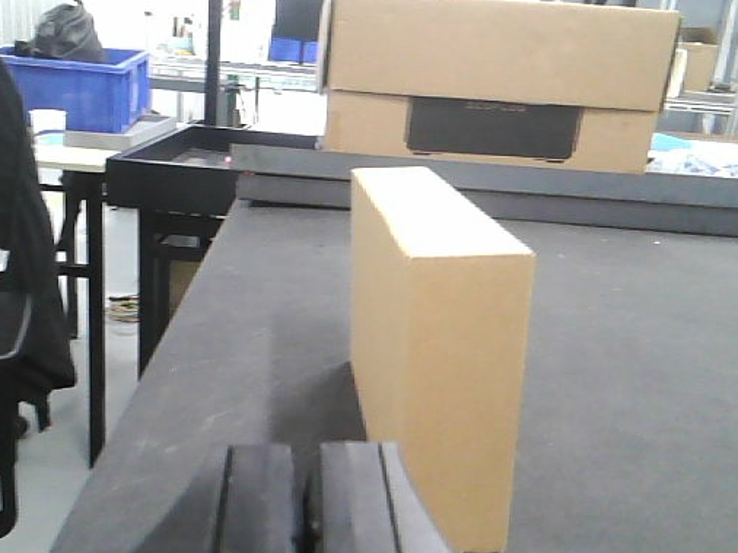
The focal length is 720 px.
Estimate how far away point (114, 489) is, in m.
0.40
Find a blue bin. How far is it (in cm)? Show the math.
Location: (101, 97)
Opposite edges: (72, 128), (73, 61)
Size in the image = sqrt((73 - 72)**2 + (128 - 61)**2) = 67 px
Actual size ~ 15.6 cm
Depth = focal length * actual size / size in the image = 720 * 15.6 / 67 = 167.6 cm
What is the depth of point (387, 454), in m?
0.10
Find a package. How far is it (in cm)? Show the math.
Location: (471, 79)
Opposite edges: (319, 67), (664, 92)
Size in the image = sqrt((664 - 319)**2 + (92 - 67)**2) = 346 px
Actual size ~ 48.8 cm
Depth = focal length * actual size / size in the image = 720 * 48.8 / 346 = 101.5 cm
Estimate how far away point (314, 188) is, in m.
1.05
